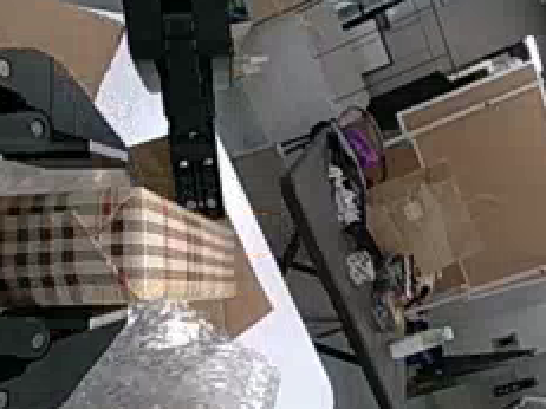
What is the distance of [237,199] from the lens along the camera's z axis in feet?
2.373

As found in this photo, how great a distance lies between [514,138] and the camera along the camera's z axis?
10.268ft

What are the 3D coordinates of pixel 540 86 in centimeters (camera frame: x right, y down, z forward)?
(163.3, -72.8, 299.6)

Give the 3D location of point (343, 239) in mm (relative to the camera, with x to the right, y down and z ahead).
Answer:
(201, 100, 1423)

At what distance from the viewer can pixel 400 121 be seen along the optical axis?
3277mm

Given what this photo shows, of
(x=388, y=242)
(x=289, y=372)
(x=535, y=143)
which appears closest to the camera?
(x=289, y=372)

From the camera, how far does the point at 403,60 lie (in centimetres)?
635.0

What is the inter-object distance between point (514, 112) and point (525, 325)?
9.777ft

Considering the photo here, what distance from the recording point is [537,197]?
126.30 inches

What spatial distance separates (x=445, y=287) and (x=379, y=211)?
7.453 feet

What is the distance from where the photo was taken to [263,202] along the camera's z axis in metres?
1.940

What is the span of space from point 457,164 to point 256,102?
1.378 meters

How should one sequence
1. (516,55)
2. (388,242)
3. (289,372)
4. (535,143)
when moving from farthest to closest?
(516,55)
(535,143)
(388,242)
(289,372)

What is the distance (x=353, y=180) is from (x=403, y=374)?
64.0 cm

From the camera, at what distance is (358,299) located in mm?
1371

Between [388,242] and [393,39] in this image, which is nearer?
[388,242]

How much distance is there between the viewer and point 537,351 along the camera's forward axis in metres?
4.804

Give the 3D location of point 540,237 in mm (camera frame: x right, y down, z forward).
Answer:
(1822, 223, 3300)

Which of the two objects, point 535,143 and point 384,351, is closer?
point 384,351

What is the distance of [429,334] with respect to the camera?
1499mm

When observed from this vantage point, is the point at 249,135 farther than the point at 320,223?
Yes

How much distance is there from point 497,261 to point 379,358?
2454 mm

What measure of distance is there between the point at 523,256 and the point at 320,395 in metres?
3.142
